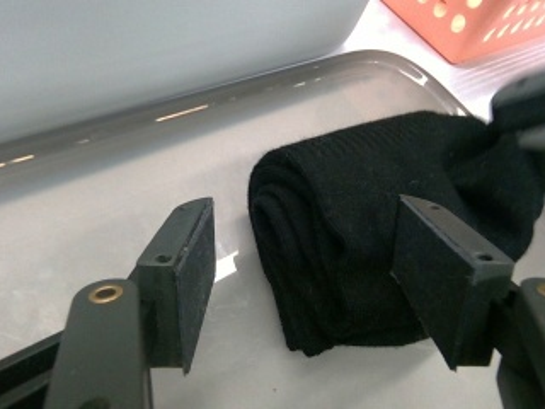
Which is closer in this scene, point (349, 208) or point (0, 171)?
point (349, 208)

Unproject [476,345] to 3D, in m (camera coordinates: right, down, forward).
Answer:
(0.038, 0.026, 0.069)

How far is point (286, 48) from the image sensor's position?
0.176m

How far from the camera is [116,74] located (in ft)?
0.439

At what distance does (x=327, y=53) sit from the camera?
0.671ft

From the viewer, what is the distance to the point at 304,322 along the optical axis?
117 millimetres

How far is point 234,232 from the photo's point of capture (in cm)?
13.8

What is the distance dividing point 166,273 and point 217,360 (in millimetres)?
57

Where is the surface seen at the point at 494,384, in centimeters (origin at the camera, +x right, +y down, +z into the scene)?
(7.6, 6.2, 12.7)

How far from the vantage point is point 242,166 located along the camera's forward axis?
155 mm

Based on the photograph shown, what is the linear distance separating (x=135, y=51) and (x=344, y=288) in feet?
0.353

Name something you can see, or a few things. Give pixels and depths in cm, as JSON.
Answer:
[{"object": "bin", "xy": [116, 58], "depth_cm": 12.8}, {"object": "sock", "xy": [348, 247], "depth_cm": 9.8}]

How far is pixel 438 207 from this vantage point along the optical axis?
0.277 feet

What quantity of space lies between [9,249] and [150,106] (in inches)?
2.98

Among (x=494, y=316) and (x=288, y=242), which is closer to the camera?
(x=494, y=316)

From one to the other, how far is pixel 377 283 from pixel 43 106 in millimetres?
125

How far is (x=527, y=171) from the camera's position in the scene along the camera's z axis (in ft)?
0.347

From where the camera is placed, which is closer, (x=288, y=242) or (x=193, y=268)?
(x=193, y=268)
